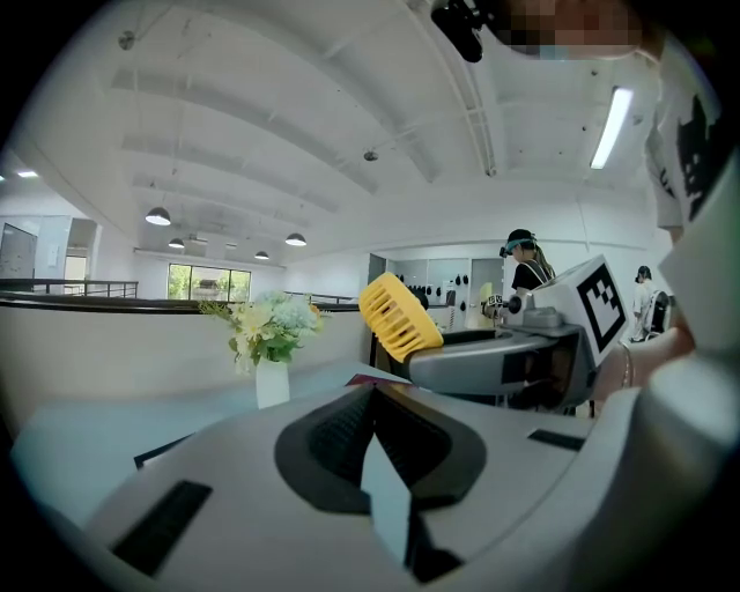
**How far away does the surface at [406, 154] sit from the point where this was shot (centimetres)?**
232.6

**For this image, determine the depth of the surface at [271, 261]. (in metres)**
5.671

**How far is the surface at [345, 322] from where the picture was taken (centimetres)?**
84.8

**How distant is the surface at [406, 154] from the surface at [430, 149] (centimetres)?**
46.1

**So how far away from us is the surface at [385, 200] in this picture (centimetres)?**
367.0

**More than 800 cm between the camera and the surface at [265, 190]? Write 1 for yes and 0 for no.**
0

